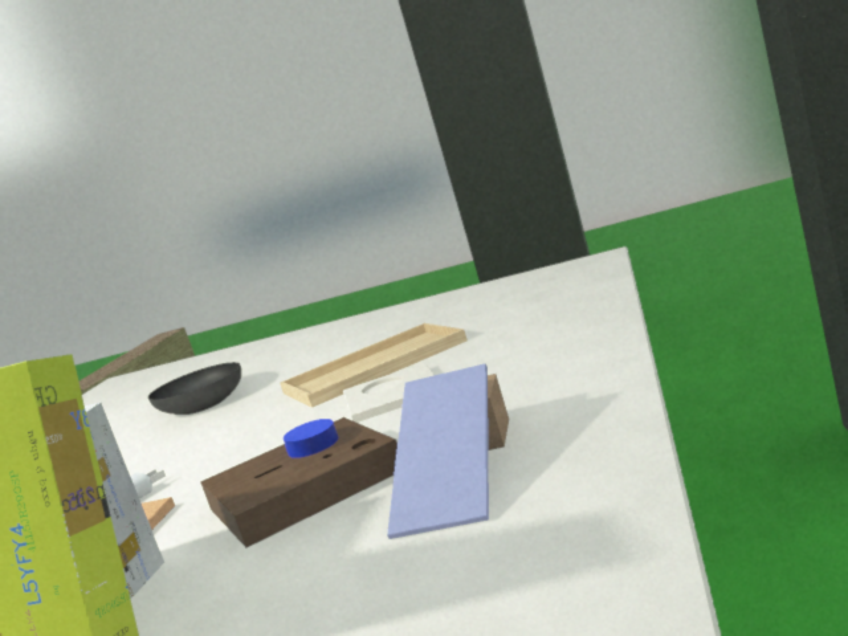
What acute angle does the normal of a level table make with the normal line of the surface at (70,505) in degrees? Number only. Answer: 90
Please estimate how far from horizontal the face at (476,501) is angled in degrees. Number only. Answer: 20
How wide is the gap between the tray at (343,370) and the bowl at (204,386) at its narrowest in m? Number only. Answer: 0.06
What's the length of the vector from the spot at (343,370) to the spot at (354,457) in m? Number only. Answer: 0.34
